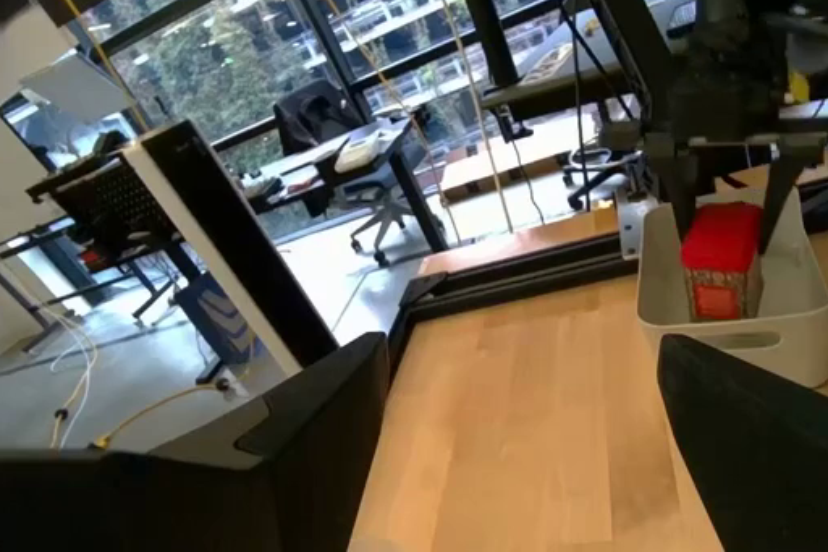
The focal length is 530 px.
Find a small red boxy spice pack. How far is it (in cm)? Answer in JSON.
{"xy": [720, 243], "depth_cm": 37.6}
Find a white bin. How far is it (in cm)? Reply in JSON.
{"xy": [781, 340], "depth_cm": 36.7}
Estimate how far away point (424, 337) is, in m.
0.65
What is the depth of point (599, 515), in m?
0.37
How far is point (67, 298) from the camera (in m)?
4.08
